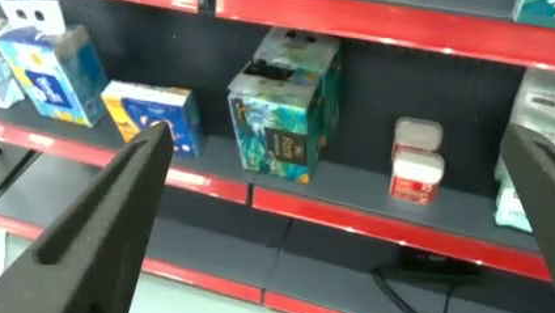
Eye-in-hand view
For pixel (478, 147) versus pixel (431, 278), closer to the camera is pixel (478, 147).
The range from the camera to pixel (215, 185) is 0.84 meters.
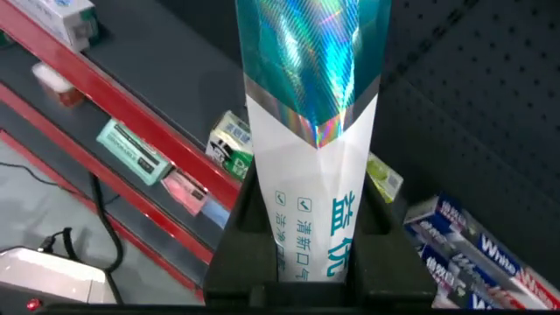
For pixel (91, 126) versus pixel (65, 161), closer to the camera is pixel (91, 126).
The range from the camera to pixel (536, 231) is 0.51 meters.
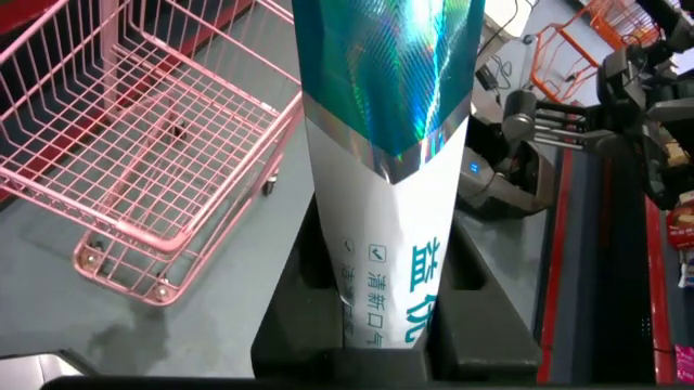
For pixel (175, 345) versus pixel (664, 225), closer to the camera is pixel (175, 345).
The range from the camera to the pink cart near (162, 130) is 1.18 meters.
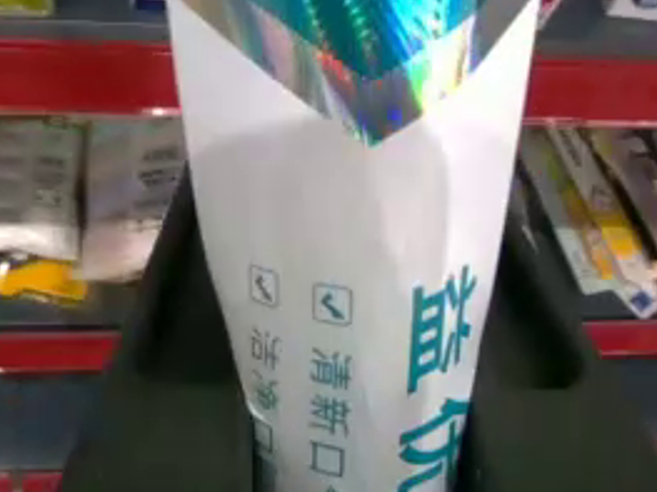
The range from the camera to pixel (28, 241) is 0.73 meters.
